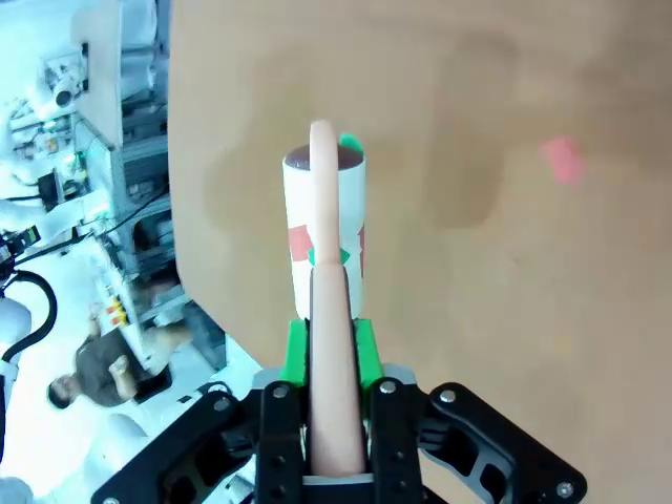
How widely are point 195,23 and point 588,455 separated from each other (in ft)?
2.253

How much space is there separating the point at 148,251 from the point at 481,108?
1.843m

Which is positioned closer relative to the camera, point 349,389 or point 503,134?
point 349,389

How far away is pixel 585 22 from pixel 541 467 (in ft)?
0.783

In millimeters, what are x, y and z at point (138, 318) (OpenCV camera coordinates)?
(-1030, 312, 1772)

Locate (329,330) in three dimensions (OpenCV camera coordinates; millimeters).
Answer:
(-3, 26, 138)

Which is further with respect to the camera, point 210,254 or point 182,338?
point 182,338

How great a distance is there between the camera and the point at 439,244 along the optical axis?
305 mm

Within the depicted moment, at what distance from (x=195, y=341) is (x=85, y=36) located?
2.000 meters

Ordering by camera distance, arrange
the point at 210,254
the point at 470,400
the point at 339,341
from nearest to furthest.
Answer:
the point at 470,400
the point at 339,341
the point at 210,254

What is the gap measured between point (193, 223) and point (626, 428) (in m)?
0.649

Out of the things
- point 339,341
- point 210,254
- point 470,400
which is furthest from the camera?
point 210,254

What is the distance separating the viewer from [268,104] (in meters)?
0.389

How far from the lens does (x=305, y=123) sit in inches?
14.22

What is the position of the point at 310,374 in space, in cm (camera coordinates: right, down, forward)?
(-0.9, 4.0, 12.6)

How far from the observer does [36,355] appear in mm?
2533

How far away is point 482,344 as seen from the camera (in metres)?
0.308

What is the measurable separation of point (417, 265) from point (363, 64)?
179 mm

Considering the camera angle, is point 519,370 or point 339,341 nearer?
point 339,341

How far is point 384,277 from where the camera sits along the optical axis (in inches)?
14.15

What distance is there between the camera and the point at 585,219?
0.215 meters

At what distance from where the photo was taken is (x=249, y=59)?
1.261 ft

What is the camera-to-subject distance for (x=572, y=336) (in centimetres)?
24.7
